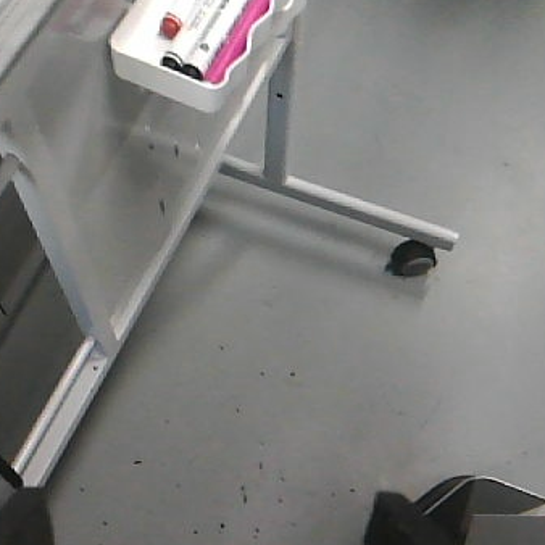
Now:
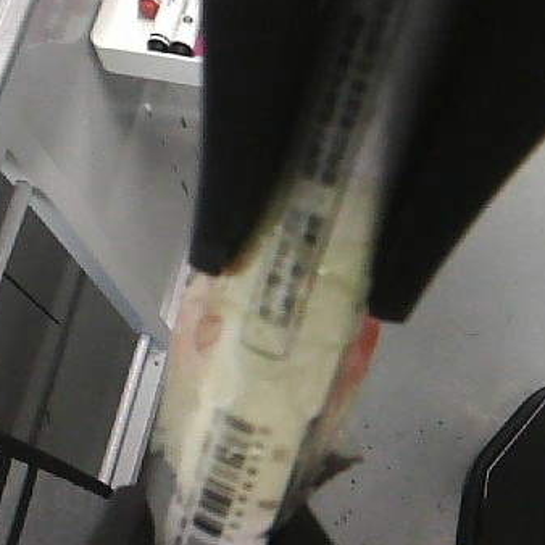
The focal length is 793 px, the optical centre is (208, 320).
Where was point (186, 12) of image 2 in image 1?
[204, 39]
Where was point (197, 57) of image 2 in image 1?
[205, 82]
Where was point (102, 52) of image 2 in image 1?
[116, 56]
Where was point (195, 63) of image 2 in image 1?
[203, 88]
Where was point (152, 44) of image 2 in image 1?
[166, 61]
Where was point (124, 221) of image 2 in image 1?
[97, 221]
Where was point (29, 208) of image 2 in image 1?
[11, 183]
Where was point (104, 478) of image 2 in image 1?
[17, 466]
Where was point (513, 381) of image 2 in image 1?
[428, 466]
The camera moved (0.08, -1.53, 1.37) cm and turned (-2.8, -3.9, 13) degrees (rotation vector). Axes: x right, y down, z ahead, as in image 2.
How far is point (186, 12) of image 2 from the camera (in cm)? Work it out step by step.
Same point in image 1: (204, 39)
Lens distortion: small
With the camera's turn undone = (204, 39) rotated by (2.8, 3.9, -13) degrees = (189, -3)
Disparity in y = -3 - 12 = -15 px
Pixels from centre = -3 - 320 = -323 px
Depth = (focal length * move down - pixels from centre * move ahead) / disparity = (793 * (-1.53) - (-323) * 1.37) / (-15) = (-1213.29 - (-442.51)) / (-15) = -770.78 / (-15) = 51.4 cm
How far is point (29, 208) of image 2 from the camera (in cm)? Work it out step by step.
Same point in image 1: (11, 183)
Lens distortion: small
With the camera's turn undone = (11, 183) rotated by (2.8, 3.9, -13) degrees = (36, 187)
Disparity in y = 187 - 208 = -21 px
Pixels from centre = 187 - 320 = -133 px
Depth = (focal length * move down - pixels from centre * move ahead) / disparity = (793 * (-1.53) - (-133) * 1.37) / (-21) = (-1213.29 - (-182.21)) / (-21) = -1031.08 / (-21) = 49.1 cm
